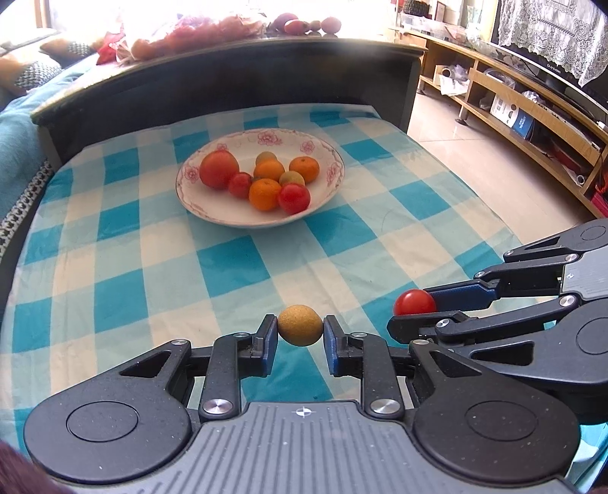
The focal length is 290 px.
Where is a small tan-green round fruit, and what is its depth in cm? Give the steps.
Location: (300, 326)
Endpoints: (299, 304), (300, 346)
Apparent size = sqrt((300 - 299)^2 + (346 - 304)^2) = 42 px
True size ≈ 2.2 cm
Distance = focal length * true size / apparent size = 290 * 2.2 / 42 = 15.2 cm
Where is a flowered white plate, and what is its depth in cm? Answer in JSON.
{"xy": [216, 206], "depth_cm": 28.4}
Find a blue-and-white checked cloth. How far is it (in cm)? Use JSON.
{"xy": [119, 273], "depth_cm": 23.2}
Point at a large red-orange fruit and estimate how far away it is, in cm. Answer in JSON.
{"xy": [218, 167], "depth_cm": 28.0}
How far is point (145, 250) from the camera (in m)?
0.25
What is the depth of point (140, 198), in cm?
30.2
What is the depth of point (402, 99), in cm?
46.0
